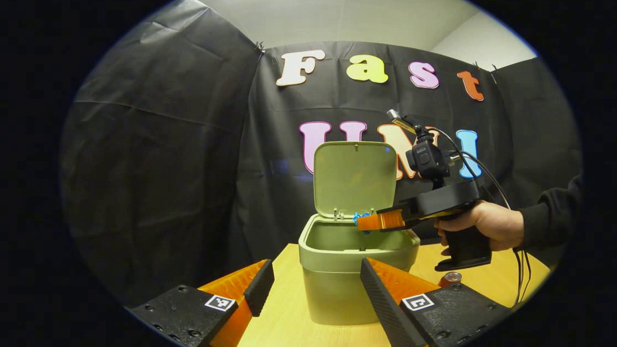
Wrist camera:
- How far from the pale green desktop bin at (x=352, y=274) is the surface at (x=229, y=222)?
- approximately 72.9 centimeters
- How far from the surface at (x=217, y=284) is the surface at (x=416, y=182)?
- approximately 82.2 centimeters
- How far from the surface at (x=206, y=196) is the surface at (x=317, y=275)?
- approximately 59.7 centimeters
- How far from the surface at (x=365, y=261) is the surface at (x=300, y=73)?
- approximately 98.9 centimeters
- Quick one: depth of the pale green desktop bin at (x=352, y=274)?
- approximately 20.9 centimeters
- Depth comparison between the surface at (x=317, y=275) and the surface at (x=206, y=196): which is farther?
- the surface at (x=206, y=196)
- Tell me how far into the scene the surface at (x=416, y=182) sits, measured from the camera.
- approximately 68.9 centimeters
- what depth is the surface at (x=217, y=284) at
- approximately 8.2 centimeters
